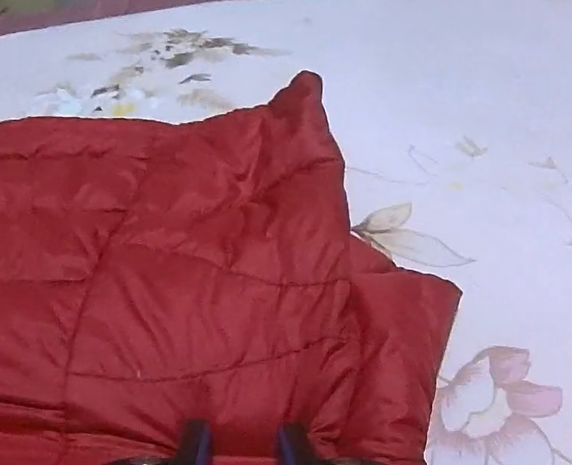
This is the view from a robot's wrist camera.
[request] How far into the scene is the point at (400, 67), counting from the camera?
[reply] Approximately 37.6cm.
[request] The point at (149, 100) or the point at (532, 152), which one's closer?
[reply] The point at (532, 152).
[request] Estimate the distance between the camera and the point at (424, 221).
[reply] Approximately 23.9cm.
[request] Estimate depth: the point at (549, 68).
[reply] Approximately 38.0cm.
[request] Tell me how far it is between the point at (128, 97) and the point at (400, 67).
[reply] Approximately 18.7cm.
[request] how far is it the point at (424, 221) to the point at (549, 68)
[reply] Approximately 23.1cm.
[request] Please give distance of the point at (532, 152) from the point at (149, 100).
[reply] Approximately 24.1cm.
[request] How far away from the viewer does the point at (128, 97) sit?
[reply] Approximately 37.2cm.
